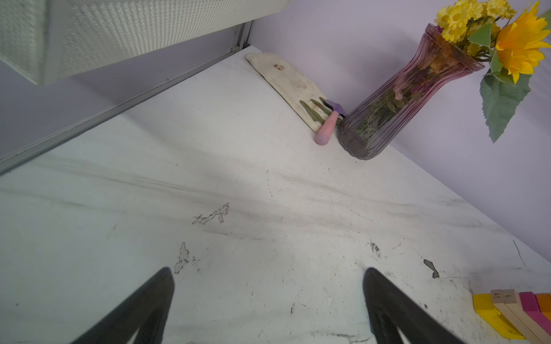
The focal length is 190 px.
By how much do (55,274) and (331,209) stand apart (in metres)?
0.32

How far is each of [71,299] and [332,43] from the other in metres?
0.57

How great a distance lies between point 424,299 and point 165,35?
0.44 m

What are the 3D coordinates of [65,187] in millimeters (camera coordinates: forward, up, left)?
(192, -17, 204)

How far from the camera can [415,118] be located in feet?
1.56

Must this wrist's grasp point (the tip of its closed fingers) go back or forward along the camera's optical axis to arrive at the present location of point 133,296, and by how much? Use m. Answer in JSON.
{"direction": "back", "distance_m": 0.019}

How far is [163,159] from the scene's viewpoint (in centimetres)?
24.8

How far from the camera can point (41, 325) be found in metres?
0.14

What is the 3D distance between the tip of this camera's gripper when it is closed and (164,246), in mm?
152

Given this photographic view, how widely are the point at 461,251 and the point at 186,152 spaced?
545mm

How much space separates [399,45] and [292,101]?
0.824 feet

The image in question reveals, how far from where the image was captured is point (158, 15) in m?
0.11

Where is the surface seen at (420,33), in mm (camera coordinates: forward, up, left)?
(390, 256, -303)

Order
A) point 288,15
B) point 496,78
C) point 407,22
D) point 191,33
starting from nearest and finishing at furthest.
point 191,33 → point 496,78 → point 407,22 → point 288,15

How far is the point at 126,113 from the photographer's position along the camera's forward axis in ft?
0.86

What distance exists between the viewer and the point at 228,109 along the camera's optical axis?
345 millimetres

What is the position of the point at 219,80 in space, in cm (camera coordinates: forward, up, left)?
(37.7, 16.1, 10.0)

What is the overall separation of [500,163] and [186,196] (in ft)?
2.24

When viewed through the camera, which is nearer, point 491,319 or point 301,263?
point 301,263

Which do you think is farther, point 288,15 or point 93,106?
point 288,15

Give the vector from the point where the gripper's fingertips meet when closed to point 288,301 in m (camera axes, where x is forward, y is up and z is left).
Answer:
(0.122, -0.087, -0.020)

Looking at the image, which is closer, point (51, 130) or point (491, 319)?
point (51, 130)

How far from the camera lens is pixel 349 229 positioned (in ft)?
1.00

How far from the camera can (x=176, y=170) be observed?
0.25m

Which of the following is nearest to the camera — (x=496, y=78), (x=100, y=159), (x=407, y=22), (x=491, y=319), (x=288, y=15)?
(x=100, y=159)

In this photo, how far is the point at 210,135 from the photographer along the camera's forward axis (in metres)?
0.30

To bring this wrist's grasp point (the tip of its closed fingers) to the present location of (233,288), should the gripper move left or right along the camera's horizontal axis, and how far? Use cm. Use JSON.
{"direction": "left", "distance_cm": 3.8}
